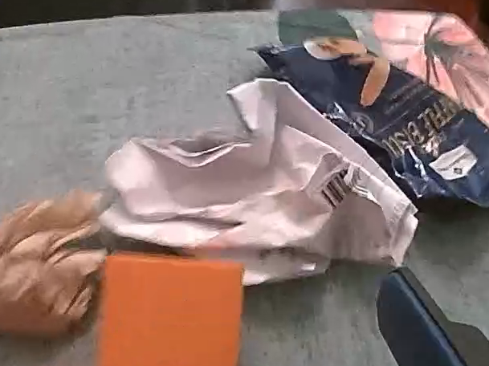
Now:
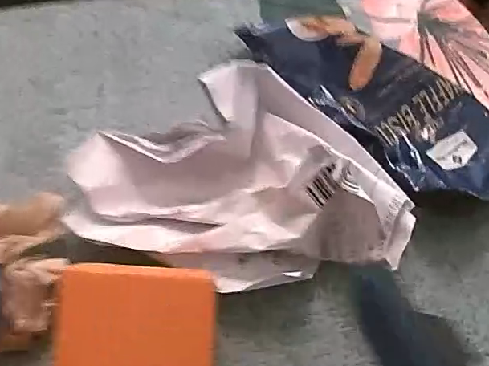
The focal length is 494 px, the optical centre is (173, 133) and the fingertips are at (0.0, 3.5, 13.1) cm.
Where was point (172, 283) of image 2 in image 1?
[205, 273]
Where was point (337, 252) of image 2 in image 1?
[347, 250]
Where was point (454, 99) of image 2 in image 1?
[456, 116]
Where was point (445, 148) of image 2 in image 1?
[447, 160]
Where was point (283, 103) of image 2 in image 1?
[301, 117]
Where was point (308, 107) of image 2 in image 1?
[323, 120]
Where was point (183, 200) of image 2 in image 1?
[209, 201]
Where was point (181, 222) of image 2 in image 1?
[207, 220]
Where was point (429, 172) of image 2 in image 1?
[432, 182]
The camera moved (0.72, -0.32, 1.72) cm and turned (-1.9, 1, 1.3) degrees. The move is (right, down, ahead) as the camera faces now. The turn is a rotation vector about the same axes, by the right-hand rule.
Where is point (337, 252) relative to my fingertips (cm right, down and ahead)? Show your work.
In image 1: (347, 250)
Lens distortion: noticeable, but triangulation still works here
Without the rotation = (347, 250) rotated by (1.9, -1, -1.3) degrees = (339, 228)
Shift in y = 228 - 252 = -24 px
Pixels from centre = 228 - 133 = 95 px
Depth = (focal length * move down - pixels from centre * move ahead) / shift = (494 * (-0.32) - 95 * 1.72) / (-24) = (-158.08 - 163.4) / (-24) = -321.48 / (-24) = 13.4 cm
Right of the camera ≈ 4.7 cm
Down from the camera ≈ 3.4 cm
From the fingertips = (right, down, depth) - fingertips = (4.7, 3.4, 13.4) - (0.0, 3.5, 13.1) = (4.7, -0.1, 0.3) cm
Between the fingers? maybe
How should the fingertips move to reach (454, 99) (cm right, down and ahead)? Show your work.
In image 1: (456, 116)
Lens distortion: too large to triangulate
Depth by eye ≈ 18.6 cm
Right of the camera ≈ 12.0 cm
Down from the camera ≈ -1.5 cm
From the fingertips = (right, down, depth) - fingertips = (12.0, -1.5, 18.6) - (0.0, 3.5, 13.1) = (12.0, -5.0, 5.5) cm
Between the fingers? no
